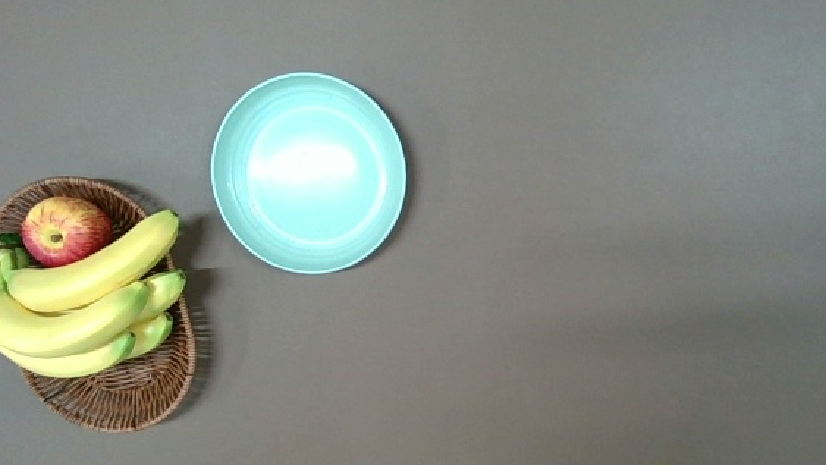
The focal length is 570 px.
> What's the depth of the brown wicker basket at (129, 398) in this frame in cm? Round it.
Somewhere near 64 cm.
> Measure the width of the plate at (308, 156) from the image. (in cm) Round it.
It measures about 20 cm.
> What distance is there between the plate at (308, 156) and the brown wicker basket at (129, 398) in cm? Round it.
About 34 cm, straight-line.
